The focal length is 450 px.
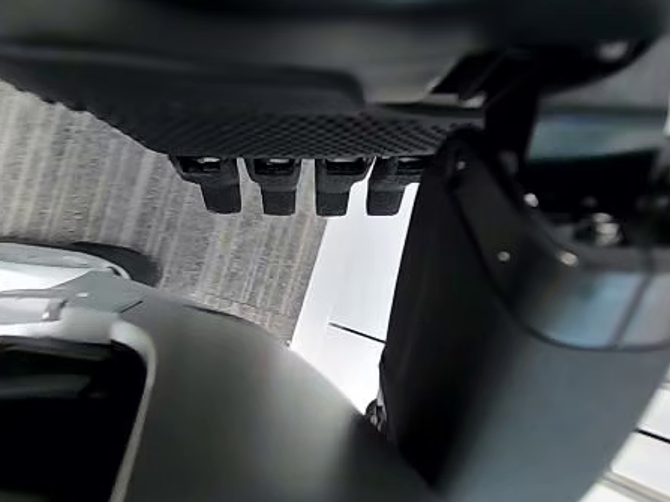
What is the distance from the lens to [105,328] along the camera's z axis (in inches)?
3.46

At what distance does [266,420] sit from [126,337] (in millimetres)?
38

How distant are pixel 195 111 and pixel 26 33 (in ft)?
0.084

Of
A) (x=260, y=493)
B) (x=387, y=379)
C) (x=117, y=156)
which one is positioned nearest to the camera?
(x=260, y=493)

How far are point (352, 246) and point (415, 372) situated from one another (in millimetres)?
538

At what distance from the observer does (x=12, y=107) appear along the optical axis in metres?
0.500

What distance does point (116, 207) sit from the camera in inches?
21.73

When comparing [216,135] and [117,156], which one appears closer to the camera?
[216,135]

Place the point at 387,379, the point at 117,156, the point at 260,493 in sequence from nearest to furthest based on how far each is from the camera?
the point at 260,493 → the point at 387,379 → the point at 117,156

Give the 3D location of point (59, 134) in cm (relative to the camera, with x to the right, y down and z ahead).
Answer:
(-32.4, -13.7, 52.3)

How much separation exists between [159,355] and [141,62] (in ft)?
0.133

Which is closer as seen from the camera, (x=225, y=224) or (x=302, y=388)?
(x=302, y=388)

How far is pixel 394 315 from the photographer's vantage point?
71 millimetres

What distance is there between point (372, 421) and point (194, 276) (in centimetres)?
55.9

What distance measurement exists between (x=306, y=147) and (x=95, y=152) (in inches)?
21.51

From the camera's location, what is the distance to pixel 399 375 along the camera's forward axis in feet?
0.224

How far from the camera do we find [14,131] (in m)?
0.502

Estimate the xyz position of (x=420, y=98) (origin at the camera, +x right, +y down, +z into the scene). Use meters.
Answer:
(0.012, -0.021, 0.063)

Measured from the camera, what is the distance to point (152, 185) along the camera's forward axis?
57.0 centimetres

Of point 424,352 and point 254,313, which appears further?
point 254,313

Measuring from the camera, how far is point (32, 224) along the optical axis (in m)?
0.512

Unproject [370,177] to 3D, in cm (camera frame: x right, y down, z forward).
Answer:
(1.1, -2.1, 13.3)

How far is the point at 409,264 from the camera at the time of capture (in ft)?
0.221
